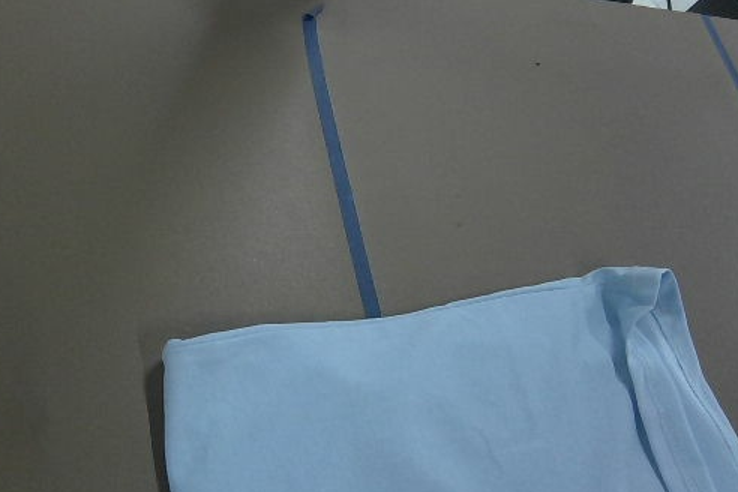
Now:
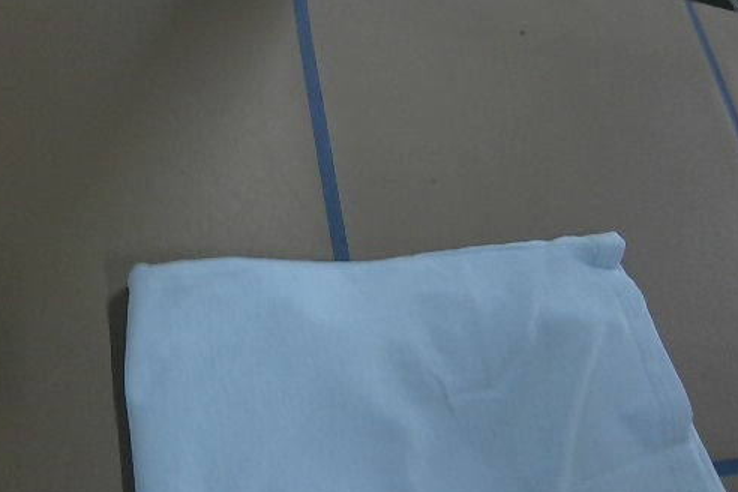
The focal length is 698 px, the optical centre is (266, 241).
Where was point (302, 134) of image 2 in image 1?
[325, 188]
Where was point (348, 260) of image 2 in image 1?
[380, 315]
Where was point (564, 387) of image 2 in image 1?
[611, 431]
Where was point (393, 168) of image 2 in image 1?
[419, 216]
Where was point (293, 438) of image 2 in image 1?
out of view
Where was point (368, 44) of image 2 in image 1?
[385, 90]
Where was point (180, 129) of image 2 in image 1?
[203, 194]
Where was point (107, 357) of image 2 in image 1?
[144, 437]
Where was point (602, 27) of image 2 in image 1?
[619, 52]
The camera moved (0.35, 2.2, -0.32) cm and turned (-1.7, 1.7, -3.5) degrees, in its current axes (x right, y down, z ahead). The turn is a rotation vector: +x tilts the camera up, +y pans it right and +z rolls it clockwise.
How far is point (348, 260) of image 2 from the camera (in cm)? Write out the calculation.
Same point in image 1: (380, 315)
Lens distortion: small
Without the rotation = (380, 315) rotated by (1.7, -1.7, 3.5) degrees = (354, 300)
Parallax in y = 300 - 260 = 40 px
Pixels from centre = 300 - 241 = 59 px
Depth = (focal length * move down - pixels from centre * move ahead) / parallax = (698 * 2.2 - 59 * (-0.32)) / 40 = (1535.6 - (-18.88)) / 40 = 1554.48 / 40 = 38.9 cm
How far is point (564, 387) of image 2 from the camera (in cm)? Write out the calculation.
Same point in image 1: (611, 431)
Lens distortion: small
Without the rotation = (611, 431) rotated by (1.7, -1.7, 3.5) degrees = (572, 426)
Parallax in y = 426 - 387 = 39 px
Pixels from centre = 426 - 241 = 185 px
Depth = (focal length * move down - pixels from centre * move ahead) / parallax = (698 * 2.2 - 185 * (-0.32)) / 39 = (1535.6 - (-59.2)) / 39 = 1594.8 / 39 = 40.9 cm
